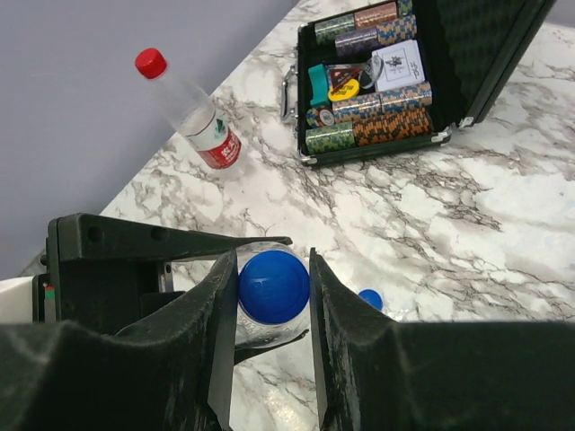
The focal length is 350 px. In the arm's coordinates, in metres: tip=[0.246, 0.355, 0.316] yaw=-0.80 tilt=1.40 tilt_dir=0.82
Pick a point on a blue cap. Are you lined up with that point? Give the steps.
Blue cap: pixel (274, 278)
Where the gripper would land if lowered vertically: (275, 264)
Error right in the image ≈ 0.002 m
Error up in the image ≈ -0.009 m
Image right, in the arm's axes = (cos(yaw), sin(yaw)) = (cos(-0.80), sin(-0.80)) = (0.697, -0.717)
Image up, in the arm's axes = (-sin(yaw), cos(yaw)) = (0.717, 0.697)
Move = error right × image right + error up × image up = 0.002 × (0.697, -0.717) + (-0.009) × (0.717, 0.697) = (-0.005, -0.008) m
New position = tip + move = (0.246, 0.355) + (-0.005, -0.008) = (0.241, 0.347) m
Distance to move = √((-0.005)² + (-0.008)²) = 0.009 m
Lined up (within 0.02 m)? 0.009 < 0.02, so yes
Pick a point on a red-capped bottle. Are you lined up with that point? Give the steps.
Red-capped bottle: pixel (189, 108)
Where the gripper would land if lowered vertically: (275, 264)
Error right in the image ≈ -0.160 m
Error up in the image ≈ 0.274 m
Image right, in the arm's axes = (cos(yaw), sin(yaw)) = (cos(-0.80), sin(-0.80)) = (0.697, -0.717)
Image up, in the arm's axes = (-sin(yaw), cos(yaw)) = (0.717, 0.697)
Move = error right × image right + error up × image up = -0.160 × (0.697, -0.717) + 0.274 × (0.717, 0.697) = (0.085, 0.306) m
New position = tip + move = (0.246, 0.355) + (0.085, 0.306) = (0.331, 0.661) m
Distance to move = √(0.085² + 0.306²) = 0.318 m
Lined up (within 0.02 m)? 0.318 ≥ 0.02, so no
